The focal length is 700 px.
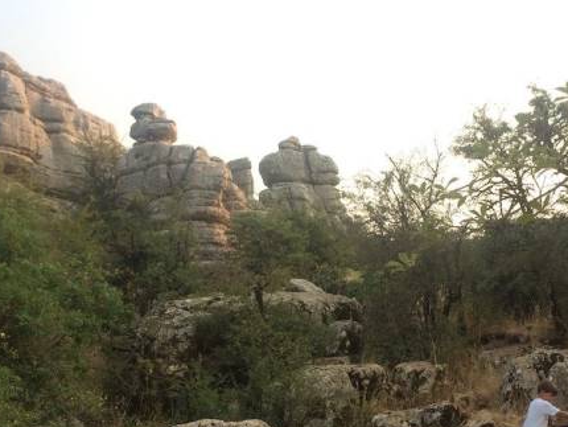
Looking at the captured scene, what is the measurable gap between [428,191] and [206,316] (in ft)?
41.9

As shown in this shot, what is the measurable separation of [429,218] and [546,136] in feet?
1.81

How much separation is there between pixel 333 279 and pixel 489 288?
5.94 meters

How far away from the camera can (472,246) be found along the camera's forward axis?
18012 mm

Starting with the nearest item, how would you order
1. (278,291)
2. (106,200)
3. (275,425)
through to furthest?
1. (275,425)
2. (278,291)
3. (106,200)

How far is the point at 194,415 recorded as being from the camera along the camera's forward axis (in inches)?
484

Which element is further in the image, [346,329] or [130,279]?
[130,279]

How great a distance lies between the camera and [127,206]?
2410 cm

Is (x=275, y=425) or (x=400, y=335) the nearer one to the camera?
(x=275, y=425)

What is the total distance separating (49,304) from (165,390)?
13.5 feet

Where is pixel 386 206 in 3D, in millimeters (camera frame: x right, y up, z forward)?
(3097, 188, 21125)

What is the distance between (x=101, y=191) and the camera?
87.4ft

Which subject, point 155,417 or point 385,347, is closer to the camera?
point 155,417

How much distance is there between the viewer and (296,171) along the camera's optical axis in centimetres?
4609

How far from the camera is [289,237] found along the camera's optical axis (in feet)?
77.4

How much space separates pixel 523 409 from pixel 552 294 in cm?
437

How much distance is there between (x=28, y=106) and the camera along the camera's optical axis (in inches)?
1707

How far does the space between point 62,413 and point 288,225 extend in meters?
15.0

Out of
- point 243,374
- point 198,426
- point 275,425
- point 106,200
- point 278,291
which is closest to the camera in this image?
point 198,426

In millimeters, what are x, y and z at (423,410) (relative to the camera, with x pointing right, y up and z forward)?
(2321, -3277, 11370)

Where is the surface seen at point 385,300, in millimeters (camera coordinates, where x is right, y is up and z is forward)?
(2504, -2162, 17148)

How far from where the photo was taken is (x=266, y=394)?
11890 millimetres

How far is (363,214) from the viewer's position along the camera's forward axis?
74.5ft
